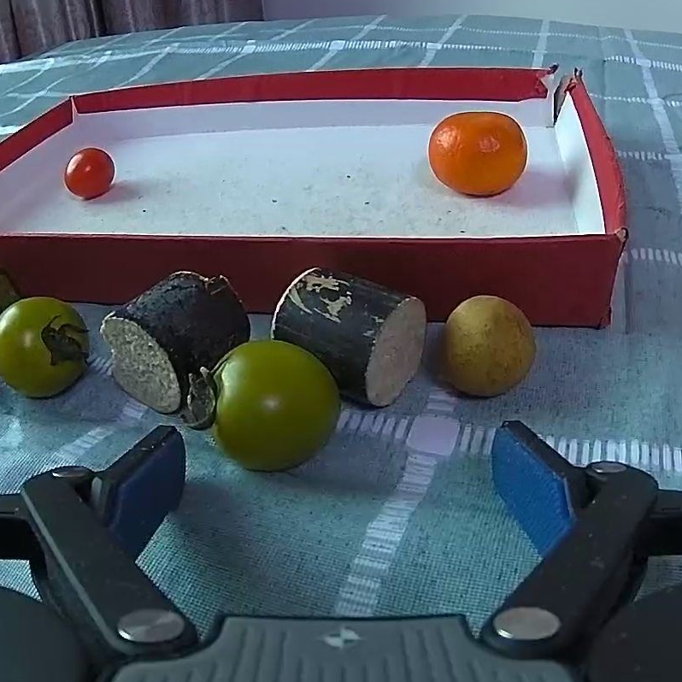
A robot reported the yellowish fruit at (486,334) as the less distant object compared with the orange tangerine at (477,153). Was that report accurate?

Yes.

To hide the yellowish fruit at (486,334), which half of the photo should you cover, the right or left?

Right.

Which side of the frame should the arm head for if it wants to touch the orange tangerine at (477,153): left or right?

Right.

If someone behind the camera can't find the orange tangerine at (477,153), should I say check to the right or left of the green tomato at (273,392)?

Right.

